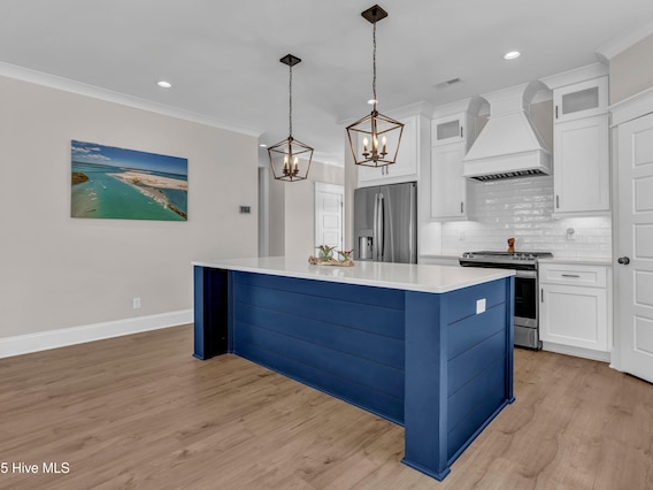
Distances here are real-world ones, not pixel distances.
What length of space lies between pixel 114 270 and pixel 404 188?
3.42m

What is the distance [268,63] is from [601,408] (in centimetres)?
365

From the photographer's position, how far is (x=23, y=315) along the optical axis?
143 inches

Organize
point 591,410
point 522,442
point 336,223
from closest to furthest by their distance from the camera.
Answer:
1. point 522,442
2. point 591,410
3. point 336,223

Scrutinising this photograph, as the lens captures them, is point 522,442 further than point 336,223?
No

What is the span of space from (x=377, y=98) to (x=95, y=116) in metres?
3.03

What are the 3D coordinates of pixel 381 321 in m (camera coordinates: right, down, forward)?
(0.33, 0.45, 2.25)

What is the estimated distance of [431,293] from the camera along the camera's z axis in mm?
1764

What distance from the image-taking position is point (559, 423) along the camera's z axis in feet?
7.17

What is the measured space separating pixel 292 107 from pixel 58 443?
3.84 m

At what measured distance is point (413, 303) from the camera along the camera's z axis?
1.83 m

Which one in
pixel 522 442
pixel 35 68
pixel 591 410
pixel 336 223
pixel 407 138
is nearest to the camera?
pixel 522 442

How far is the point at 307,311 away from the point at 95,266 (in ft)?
8.77

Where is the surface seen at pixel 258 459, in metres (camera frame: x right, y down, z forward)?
(-0.34, 1.06, 1.88)

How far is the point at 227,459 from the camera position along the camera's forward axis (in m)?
1.88

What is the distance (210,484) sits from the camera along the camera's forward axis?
169cm

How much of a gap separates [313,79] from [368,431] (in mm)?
3172

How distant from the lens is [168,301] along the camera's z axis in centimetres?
463

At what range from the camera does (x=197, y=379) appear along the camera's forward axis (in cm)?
293

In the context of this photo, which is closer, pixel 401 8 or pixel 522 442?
pixel 522 442

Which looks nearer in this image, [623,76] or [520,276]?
[623,76]

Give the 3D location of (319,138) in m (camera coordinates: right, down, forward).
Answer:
(-0.11, -1.67, 5.97)

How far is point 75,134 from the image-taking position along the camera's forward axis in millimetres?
3914
